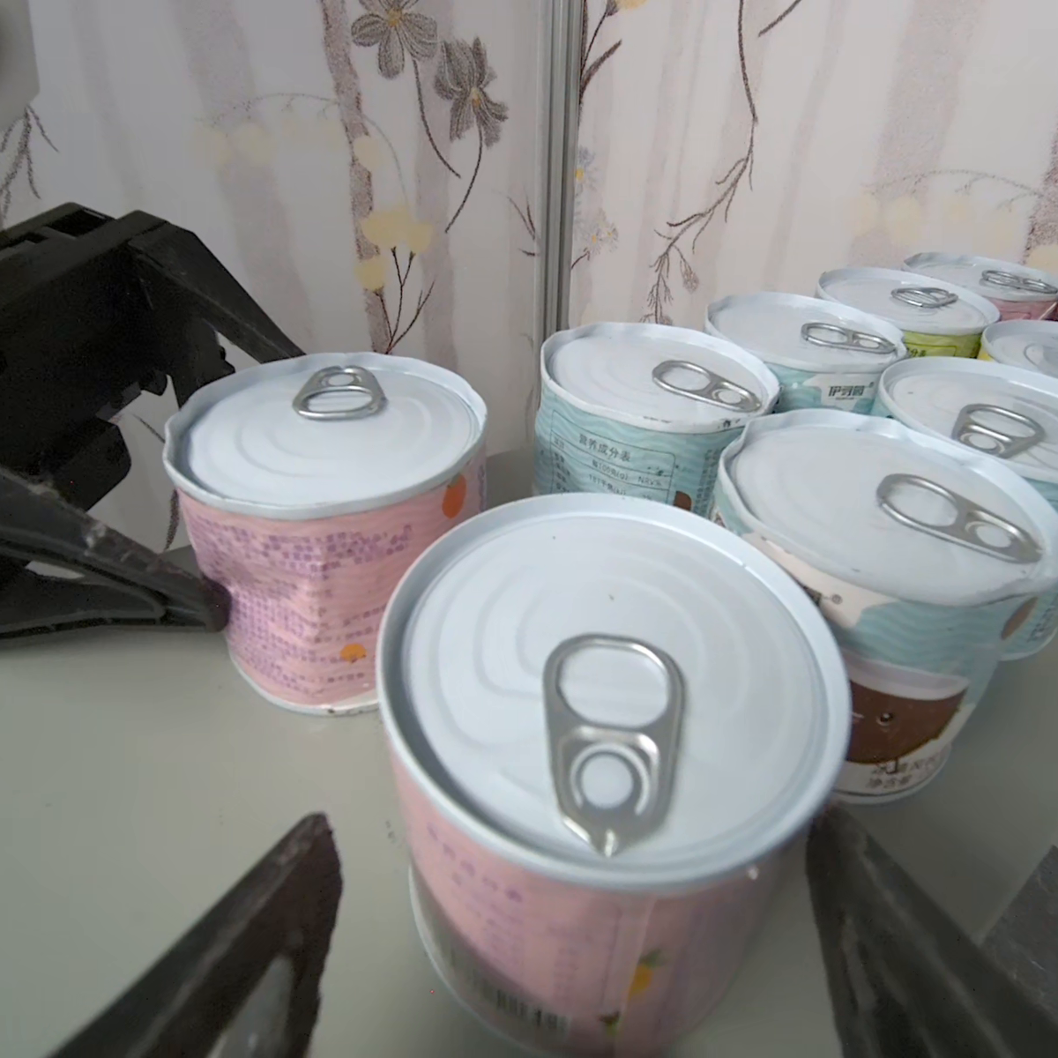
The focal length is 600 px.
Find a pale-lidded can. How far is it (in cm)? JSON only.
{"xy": [915, 538], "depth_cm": 12.7}
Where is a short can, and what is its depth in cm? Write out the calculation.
Location: (939, 314)
Opposite edges: (818, 285), (980, 333)
Span in pixels = √((980 - 818)² + (333 - 285)²) = 169 px
Real span ≈ 7.0 cm
Distance from the camera = focal length × real span / span in pixels = 600 × 7.0 / 169 = 24.9 cm
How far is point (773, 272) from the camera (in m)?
0.619
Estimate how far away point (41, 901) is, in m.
0.117
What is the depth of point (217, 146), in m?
0.576
